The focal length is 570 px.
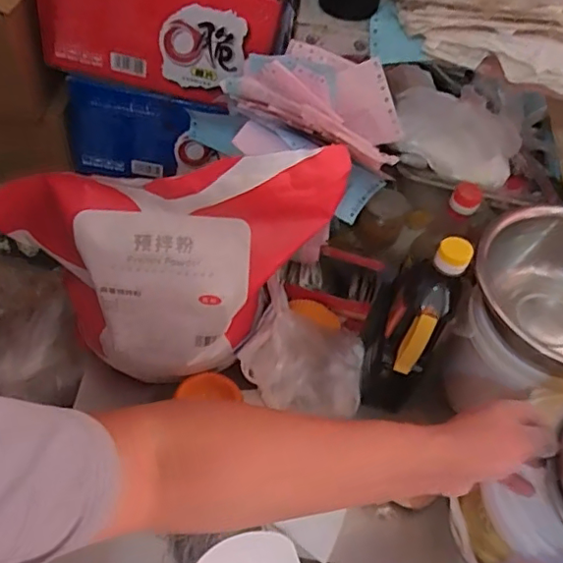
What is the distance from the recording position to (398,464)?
17.03 inches

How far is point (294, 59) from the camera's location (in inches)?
22.97

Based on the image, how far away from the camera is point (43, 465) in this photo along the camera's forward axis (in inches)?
11.13

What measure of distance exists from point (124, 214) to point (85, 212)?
1.31 inches

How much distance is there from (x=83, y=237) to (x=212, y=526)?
10.47 inches

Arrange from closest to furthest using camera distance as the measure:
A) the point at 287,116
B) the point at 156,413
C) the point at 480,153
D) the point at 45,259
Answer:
the point at 156,413 → the point at 287,116 → the point at 480,153 → the point at 45,259

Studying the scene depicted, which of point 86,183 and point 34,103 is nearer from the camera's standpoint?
point 86,183

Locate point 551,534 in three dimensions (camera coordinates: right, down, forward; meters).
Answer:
(0.244, 0.230, 0.524)

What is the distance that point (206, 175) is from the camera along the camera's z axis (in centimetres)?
46.6

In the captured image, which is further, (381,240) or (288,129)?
(381,240)

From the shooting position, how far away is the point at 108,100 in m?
0.670

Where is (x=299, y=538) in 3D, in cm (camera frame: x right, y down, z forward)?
(1.9, 28.7, 62.8)

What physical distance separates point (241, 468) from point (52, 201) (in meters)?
0.277

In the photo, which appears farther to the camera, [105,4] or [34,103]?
[34,103]

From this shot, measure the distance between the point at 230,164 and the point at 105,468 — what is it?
25.7 cm

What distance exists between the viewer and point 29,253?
935 mm

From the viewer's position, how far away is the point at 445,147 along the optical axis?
0.750 metres

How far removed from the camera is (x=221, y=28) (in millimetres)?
594

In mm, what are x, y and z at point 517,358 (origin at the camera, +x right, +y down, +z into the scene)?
(260, 85, 641)

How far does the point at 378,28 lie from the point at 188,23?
0.196 meters

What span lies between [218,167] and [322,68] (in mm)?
199

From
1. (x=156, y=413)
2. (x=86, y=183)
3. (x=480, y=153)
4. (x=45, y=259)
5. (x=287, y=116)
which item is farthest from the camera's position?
(x=45, y=259)

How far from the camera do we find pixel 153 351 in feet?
1.846
